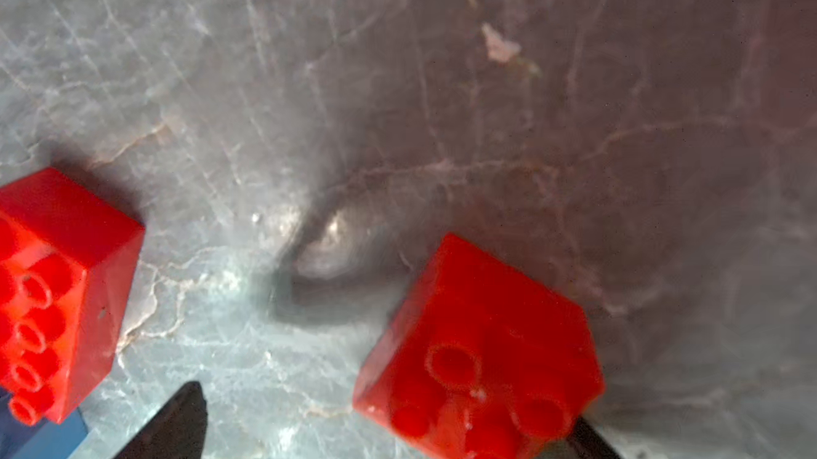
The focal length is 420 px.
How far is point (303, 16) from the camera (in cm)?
7.9
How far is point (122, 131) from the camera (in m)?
0.102
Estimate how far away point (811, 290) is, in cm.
7.2
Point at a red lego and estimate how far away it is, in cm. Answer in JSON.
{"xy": [479, 377], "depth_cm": 6.9}
